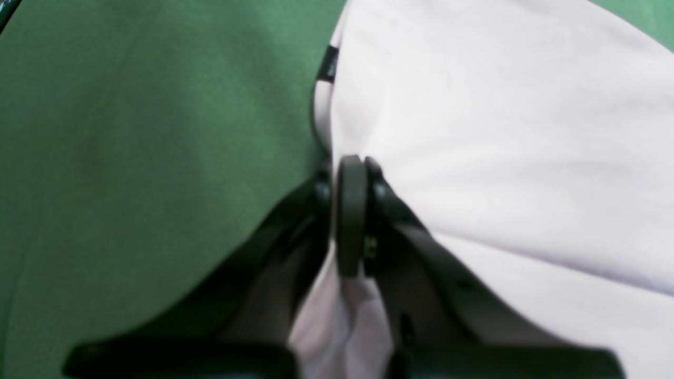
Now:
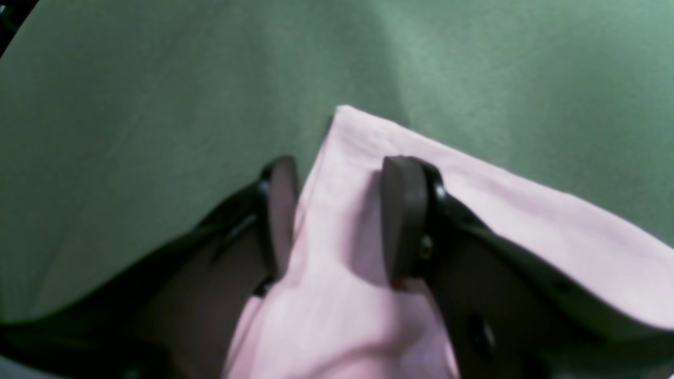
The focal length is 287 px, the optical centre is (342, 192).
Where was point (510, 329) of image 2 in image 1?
on the gripper
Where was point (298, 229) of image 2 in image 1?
hidden
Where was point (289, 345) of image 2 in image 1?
out of view
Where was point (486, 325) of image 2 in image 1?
on the gripper
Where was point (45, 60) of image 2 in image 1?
out of view
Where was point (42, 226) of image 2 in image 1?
out of view
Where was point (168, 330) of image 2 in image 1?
on the gripper
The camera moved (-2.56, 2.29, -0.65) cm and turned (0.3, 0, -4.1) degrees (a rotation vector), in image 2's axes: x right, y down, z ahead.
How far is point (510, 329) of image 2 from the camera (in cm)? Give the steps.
Same point in image 1: it moves with the camera, so can't triangulate
Estimated depth ~ 6.0 cm
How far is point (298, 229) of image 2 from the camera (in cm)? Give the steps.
Same point in image 1: hidden, so can't triangulate
Estimated depth ~ 11.8 cm
